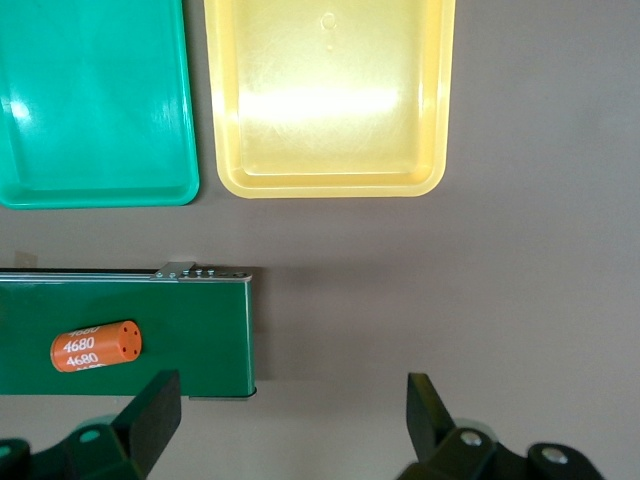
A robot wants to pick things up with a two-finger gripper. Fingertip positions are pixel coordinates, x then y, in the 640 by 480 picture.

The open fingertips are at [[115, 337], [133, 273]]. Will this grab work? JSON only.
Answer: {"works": false, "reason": "finger_hits_object"}

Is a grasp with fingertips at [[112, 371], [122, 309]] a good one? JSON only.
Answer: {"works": true}

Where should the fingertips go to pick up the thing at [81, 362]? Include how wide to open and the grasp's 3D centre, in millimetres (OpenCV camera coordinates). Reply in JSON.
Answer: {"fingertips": [[89, 319], [105, 368]], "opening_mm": 64, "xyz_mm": [-265, 121, 452]}

